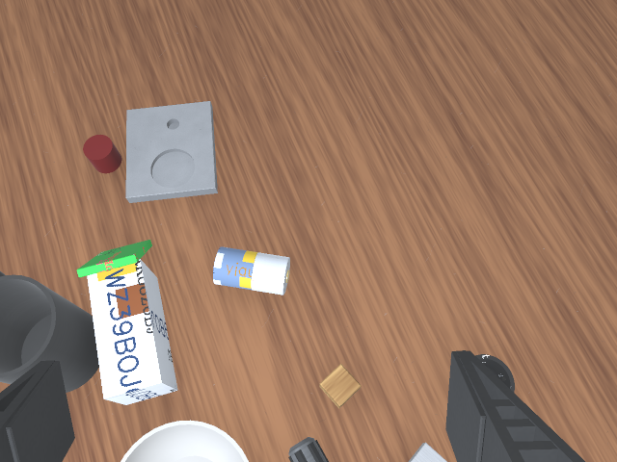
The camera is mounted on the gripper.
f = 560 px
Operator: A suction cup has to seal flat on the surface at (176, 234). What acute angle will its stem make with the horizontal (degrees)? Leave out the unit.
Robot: 90
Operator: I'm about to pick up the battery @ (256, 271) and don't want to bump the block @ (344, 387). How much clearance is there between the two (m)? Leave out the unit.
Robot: 0.08
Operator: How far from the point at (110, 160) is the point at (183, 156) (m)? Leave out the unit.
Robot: 0.07
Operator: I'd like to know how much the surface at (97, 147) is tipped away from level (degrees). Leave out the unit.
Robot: 0
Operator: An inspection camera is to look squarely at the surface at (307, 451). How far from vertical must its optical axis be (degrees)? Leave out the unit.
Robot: 7
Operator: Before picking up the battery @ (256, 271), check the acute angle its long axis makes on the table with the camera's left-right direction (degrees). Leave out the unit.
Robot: 10
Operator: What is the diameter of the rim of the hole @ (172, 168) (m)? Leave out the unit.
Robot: 0.04
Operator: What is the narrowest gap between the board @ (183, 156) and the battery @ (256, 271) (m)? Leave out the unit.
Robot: 0.06
